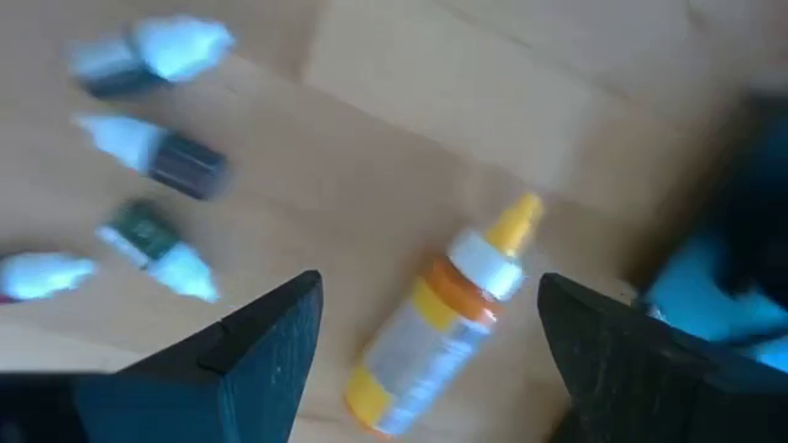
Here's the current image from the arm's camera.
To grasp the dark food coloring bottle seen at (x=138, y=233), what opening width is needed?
It's about 1.8 centimeters across.

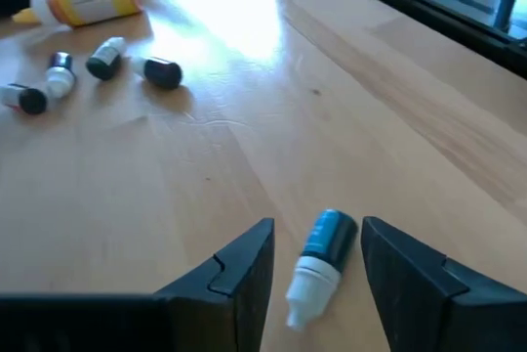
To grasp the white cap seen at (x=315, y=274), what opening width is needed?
It's about 1.5 centimeters across.

